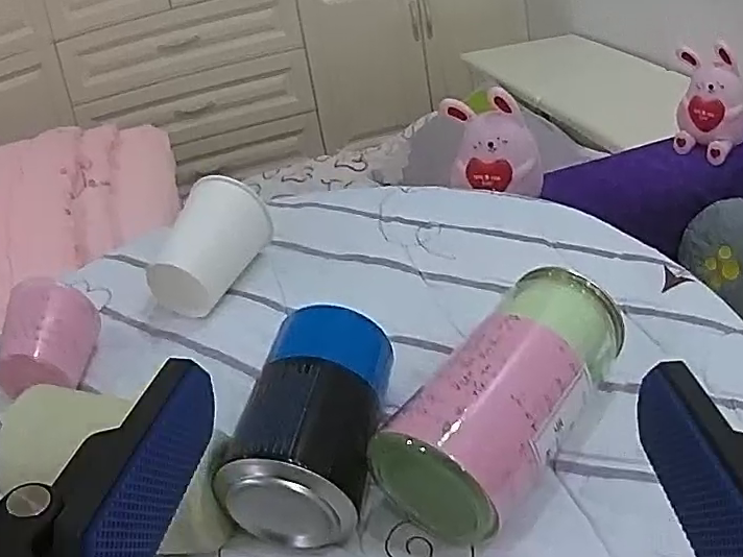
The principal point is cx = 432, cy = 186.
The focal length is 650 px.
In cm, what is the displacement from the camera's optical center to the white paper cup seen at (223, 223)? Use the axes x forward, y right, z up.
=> (43.7, -14.0, -1.6)
